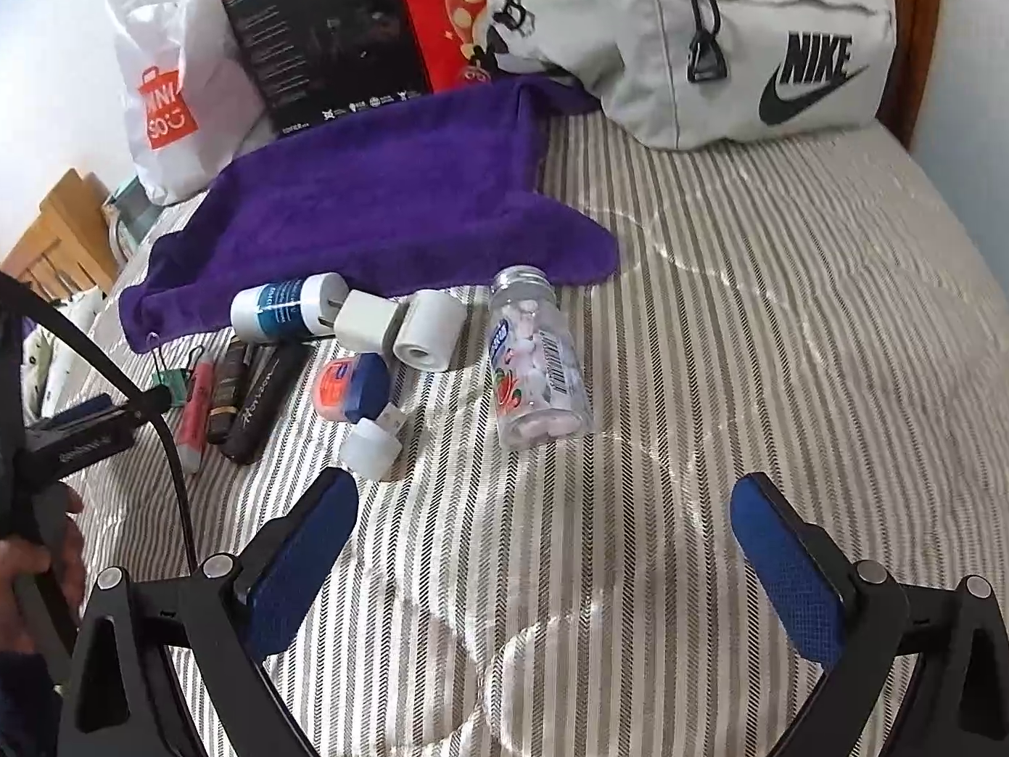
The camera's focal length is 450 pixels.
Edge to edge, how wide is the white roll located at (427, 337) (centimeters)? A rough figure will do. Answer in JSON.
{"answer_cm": 3}
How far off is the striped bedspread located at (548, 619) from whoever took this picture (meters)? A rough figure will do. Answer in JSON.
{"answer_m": 0.14}
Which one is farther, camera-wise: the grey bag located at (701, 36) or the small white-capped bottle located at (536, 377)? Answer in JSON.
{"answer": "grey bag"}
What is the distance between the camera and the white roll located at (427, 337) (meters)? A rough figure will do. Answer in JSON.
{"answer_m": 0.20}
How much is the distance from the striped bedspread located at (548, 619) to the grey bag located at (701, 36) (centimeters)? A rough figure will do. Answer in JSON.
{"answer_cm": 32}
